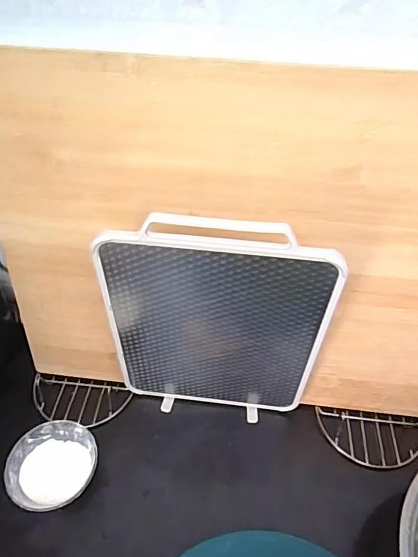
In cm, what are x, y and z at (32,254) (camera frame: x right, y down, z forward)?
(-25.5, -3.4, 58.4)

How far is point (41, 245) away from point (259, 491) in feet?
1.562

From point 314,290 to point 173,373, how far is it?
0.285m

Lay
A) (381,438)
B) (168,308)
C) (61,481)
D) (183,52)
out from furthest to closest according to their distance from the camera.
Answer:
(381,438) → (61,481) → (168,308) → (183,52)

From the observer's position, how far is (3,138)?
1.606 feet

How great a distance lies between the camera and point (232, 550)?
53.3 centimetres

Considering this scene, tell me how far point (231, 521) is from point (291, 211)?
1.422 ft

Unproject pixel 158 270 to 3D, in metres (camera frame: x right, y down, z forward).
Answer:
(-0.059, -0.009, 0.474)

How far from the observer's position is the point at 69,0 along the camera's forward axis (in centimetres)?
41.4

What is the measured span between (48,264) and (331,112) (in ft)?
1.415

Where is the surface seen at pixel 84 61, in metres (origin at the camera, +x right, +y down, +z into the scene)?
(-0.131, -0.228, 0.426)

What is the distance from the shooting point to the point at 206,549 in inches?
20.98

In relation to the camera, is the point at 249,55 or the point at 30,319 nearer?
the point at 249,55

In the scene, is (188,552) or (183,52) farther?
(188,552)

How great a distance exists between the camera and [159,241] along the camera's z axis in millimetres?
433

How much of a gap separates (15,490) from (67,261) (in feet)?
1.057

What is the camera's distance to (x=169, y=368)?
63.7 centimetres

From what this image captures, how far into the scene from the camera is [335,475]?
612mm

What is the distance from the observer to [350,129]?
43.7 centimetres

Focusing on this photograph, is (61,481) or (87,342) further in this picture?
(87,342)

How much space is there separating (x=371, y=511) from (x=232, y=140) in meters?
0.554

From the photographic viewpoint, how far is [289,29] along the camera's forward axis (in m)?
0.409

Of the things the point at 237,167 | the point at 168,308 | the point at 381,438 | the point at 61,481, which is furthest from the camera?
the point at 381,438
